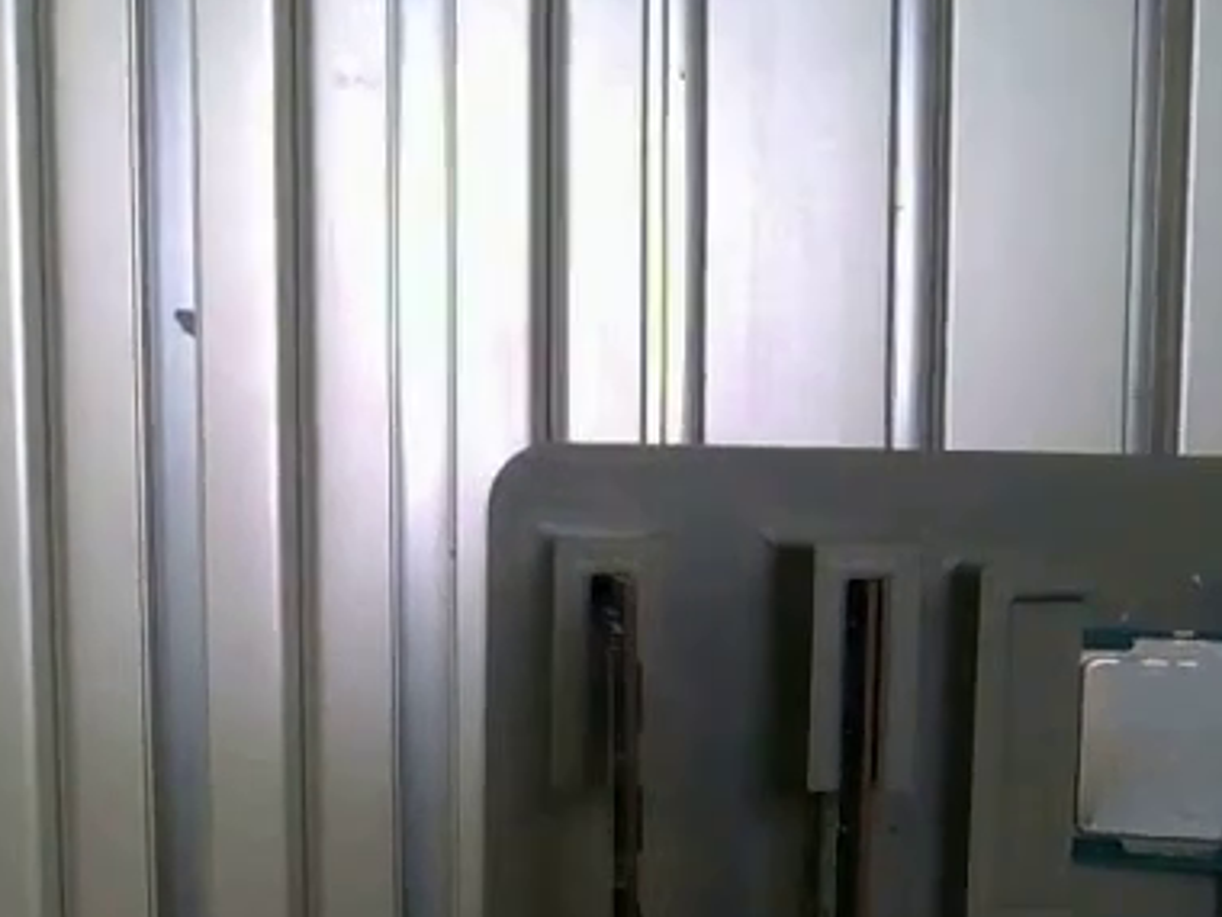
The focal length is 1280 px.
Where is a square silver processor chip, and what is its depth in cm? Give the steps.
Pixel: (1191, 719)
Edges: (1190, 856), (1198, 638)
Size in pixels = sqrt((1198 - 1190)^2 + (856 - 638)^2) = 218 px
Real size ≈ 3.4 cm
Distance = focal length * real size / size in pixels = 1280 * 3.4 / 218 = 20.0 cm
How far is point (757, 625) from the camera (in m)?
0.194
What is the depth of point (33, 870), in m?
0.205
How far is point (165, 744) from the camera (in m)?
0.204
